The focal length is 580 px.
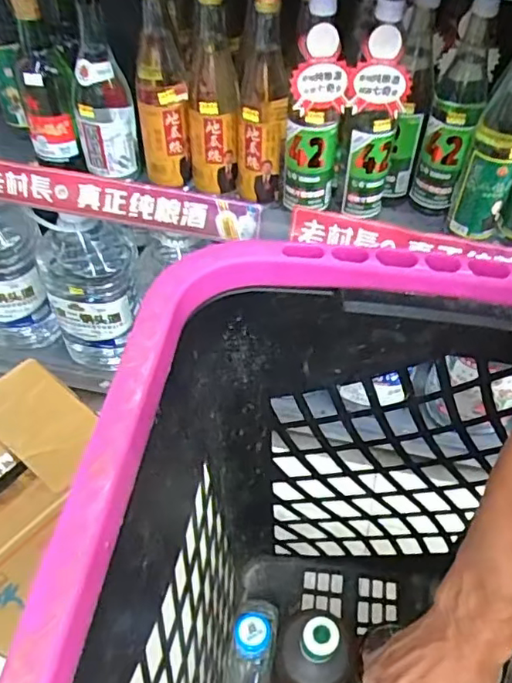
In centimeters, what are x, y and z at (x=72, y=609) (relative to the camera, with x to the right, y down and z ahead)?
(-7.9, 11.6, 24.9)

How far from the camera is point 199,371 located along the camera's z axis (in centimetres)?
43.0

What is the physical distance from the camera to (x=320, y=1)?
0.610 metres

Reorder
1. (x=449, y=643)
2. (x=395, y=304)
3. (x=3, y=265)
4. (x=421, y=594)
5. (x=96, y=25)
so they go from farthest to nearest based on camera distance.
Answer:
(x=3, y=265) > (x=96, y=25) > (x=421, y=594) > (x=395, y=304) > (x=449, y=643)

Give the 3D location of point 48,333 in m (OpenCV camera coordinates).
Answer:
(-0.381, -0.013, 1.094)

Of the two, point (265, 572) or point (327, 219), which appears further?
point (327, 219)

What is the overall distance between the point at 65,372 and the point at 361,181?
654mm

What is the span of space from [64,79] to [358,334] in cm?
53.5

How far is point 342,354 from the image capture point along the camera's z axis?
0.447 metres

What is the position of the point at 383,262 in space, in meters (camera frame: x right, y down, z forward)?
(0.087, -0.053, 0.391)

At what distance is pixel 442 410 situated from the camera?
95.9cm

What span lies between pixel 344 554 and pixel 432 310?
1.251 ft

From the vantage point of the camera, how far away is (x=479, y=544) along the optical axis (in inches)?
13.27

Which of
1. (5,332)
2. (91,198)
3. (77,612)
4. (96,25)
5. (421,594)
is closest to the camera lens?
(77,612)

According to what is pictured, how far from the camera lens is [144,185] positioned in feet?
2.631

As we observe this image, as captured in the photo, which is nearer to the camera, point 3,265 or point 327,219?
point 327,219

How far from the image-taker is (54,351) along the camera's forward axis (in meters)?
1.116

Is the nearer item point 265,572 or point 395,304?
point 395,304

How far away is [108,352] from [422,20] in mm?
697

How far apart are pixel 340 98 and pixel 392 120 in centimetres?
6.6

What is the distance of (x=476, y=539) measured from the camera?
13.40 inches

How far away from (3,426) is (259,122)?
54.8 centimetres

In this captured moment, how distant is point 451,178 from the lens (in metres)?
0.759
